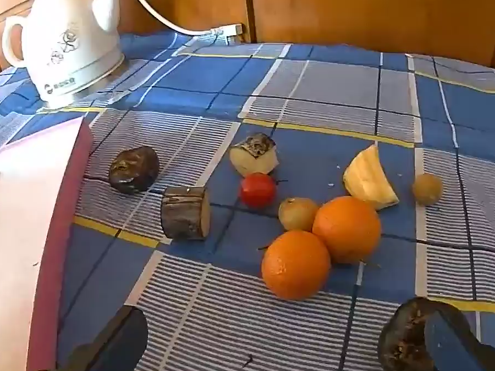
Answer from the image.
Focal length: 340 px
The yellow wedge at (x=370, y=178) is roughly 0.030 meters across.
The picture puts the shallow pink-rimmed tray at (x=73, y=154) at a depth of 0.253 meters.
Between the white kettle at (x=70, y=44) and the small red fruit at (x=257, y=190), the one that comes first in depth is the small red fruit.
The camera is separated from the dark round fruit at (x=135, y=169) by 0.247 meters.
